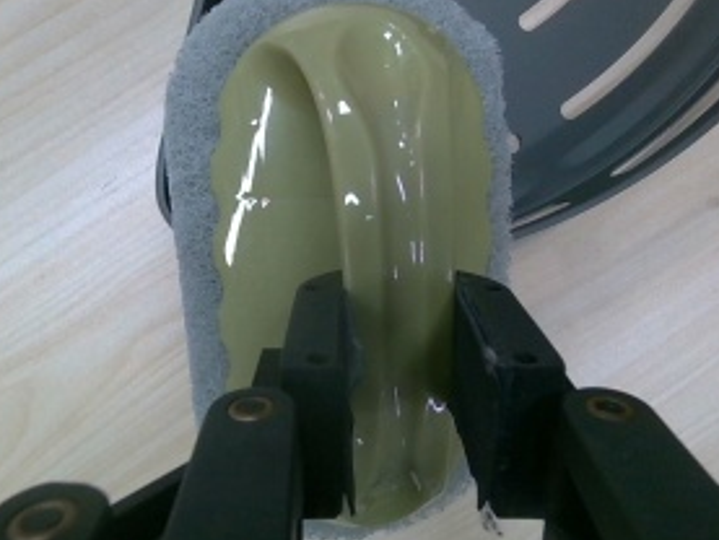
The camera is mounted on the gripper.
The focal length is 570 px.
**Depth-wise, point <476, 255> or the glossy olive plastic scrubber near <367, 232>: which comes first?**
the glossy olive plastic scrubber near <367, 232>

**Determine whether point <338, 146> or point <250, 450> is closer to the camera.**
point <250, 450>

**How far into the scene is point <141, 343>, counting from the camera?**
about 24 cm

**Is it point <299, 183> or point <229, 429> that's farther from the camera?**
point <299, 183>

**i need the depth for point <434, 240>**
about 10 cm

